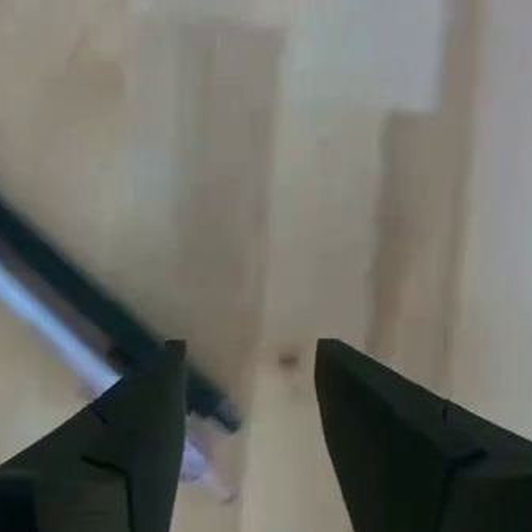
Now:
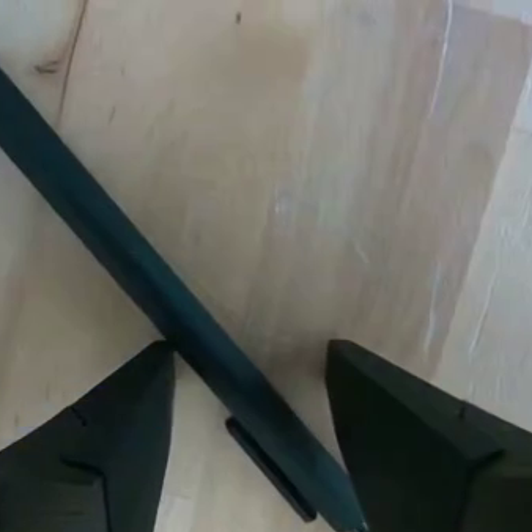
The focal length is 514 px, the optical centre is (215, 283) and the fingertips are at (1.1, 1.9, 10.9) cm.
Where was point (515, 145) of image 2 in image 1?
[286, 114]
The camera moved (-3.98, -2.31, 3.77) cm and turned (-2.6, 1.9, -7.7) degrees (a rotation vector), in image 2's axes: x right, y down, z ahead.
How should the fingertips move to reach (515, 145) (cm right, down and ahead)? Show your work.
Match in image 1: (286, 114)
Lens distortion: small
With the camera's turn undone = (286, 114) rotated by (2.6, -1.9, 7.7) degrees = (294, 99)
Parallax in x = 294 - 515 = -221 px
Pixels from centre = 294 - 215 = 79 px
Depth = (focal length * move right - pixels from centre * move ahead) / parallax = (514 * (-3.98) - 79 * 3.77) / (-221) = (-2045.72 - 297.83) / (-221) = -2343.55 / (-221) = 10.6 cm
Right of the camera = (x - centre x) * depth / focal length = (515 - 215) * 10.6 / 514 = 6.2 cm
Down from the camera = (y - centre y) * depth / focal length = (145 - 283) * 10.6 / 514 = -2.8 cm
From the fingertips = (right, down, depth) - fingertips = (6.2, -2.8, 10.6) - (1.1, 1.9, 10.9) = (5.1, -4.7, -0.3) cm
Between the fingers? no
